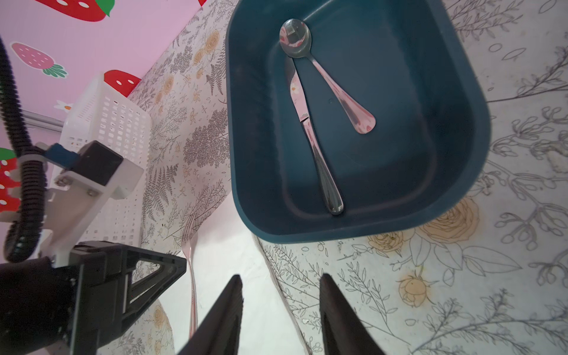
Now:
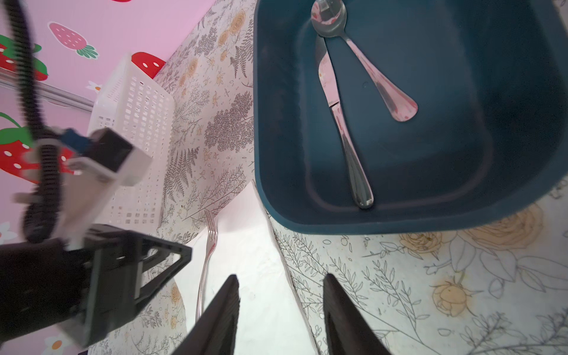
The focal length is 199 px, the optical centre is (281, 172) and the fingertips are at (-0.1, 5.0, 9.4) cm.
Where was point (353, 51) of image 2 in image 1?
[318, 71]
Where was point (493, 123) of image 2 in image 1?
[435, 133]
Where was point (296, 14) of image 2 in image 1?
[266, 36]
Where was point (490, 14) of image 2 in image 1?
[422, 44]
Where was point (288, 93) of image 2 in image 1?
[262, 110]
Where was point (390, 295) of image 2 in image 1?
[364, 294]
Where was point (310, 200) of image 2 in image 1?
[287, 210]
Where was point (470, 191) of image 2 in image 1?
[422, 193]
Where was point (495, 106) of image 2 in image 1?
[435, 119]
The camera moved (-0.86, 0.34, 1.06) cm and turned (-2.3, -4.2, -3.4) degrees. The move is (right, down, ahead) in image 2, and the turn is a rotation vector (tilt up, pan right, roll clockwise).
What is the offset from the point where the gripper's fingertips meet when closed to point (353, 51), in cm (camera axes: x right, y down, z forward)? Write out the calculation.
Same point in image 1: (318, 71)
Lens distortion: small, but non-square pixels can throw off triangulation
Depth by eye ≈ 19.6 cm
Right of the camera ≈ 7.1 cm
Down from the camera ≈ -11.2 cm
Offset = (right, down, depth) − fingertips = (7.1, -11.2, 19.6) − (-0.1, 5.0, 9.4) = (7.2, -16.2, 10.2) cm
Would the fingertips close on that exact spot? no
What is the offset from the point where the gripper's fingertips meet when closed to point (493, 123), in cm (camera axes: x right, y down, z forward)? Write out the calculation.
Same point in image 1: (435, 133)
Lens distortion: small
Corrected for the turn = (435, 133) rotated by (2.3, 4.2, 3.4) degrees = (464, 132)
Shift in x = 464 − 493 = -29 px
Pixels from centre = 464 − 281 = 183 px
Depth = (focal length × move right − pixels from centre × move ahead) / shift = (199 × (-0.86) − 183 × 1.06) / (-29) = (-171.14 − 193.98) / (-29) = -365.12 / (-29) = 12.6 cm
Right of the camera ≈ 13.5 cm
Down from the camera ≈ -2.9 cm
Offset = (right, down, depth) − fingertips = (13.5, -2.9, 12.6) − (-0.1, 5.0, 9.4) = (13.6, -7.9, 3.2) cm
Would the fingertips close on that exact spot? no
